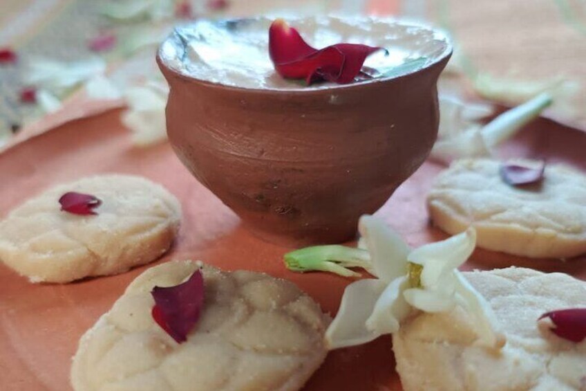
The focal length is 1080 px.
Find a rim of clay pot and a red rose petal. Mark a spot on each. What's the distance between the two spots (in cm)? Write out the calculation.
Rim of clay pot: pixel (328, 88), depth ≈ 26.3 cm
Red rose petal: pixel (314, 59), depth ≈ 27.9 cm
Gap across the image ≈ 1.0 cm
Depth gap = 27.9 - 26.3 = 1.6 cm
Total distance = √(gap across the image² + depth gap²) = √(1.0² + 1.6²) = 1.9 cm
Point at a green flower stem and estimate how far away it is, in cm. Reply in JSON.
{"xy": [327, 259], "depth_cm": 29.6}
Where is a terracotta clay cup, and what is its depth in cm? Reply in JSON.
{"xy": [306, 145], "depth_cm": 27.1}
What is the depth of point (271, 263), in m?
0.304
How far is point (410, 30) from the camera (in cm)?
30.8
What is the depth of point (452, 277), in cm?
25.0
